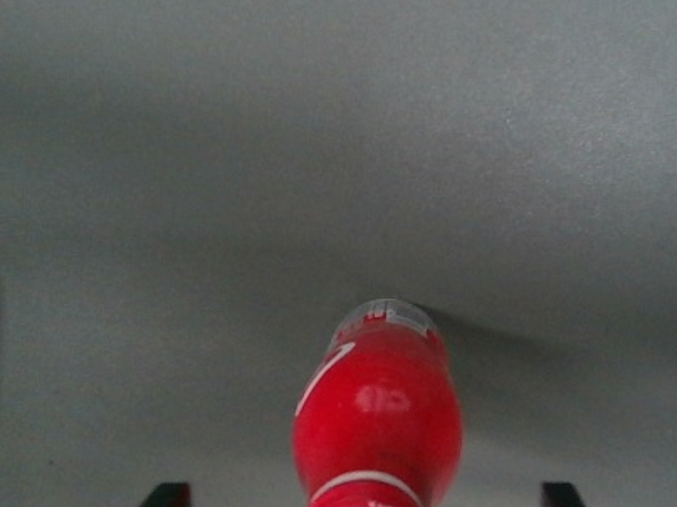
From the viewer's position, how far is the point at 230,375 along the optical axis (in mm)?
308

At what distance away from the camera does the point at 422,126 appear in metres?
0.292

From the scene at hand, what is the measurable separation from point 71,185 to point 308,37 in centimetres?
12.7

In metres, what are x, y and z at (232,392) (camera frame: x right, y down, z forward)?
(-0.049, 0.066, 0.309)

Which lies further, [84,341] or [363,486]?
[84,341]

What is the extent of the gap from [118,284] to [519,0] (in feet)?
0.732

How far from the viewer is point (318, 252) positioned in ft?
0.985

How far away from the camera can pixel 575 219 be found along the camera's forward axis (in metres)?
0.288

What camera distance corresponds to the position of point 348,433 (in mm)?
145

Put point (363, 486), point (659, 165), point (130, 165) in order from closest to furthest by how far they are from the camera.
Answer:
point (363, 486), point (659, 165), point (130, 165)

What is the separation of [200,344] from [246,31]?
0.473 ft

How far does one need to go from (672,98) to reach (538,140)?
0.063 m

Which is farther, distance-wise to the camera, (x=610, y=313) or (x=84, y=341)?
(x=84, y=341)

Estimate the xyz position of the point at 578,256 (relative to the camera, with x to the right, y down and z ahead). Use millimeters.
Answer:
(111, 1, 290)

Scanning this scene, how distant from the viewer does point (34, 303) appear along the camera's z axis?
0.314 m

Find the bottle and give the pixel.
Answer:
(377, 470)

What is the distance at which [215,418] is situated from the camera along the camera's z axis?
1.020 feet

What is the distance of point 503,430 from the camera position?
299mm
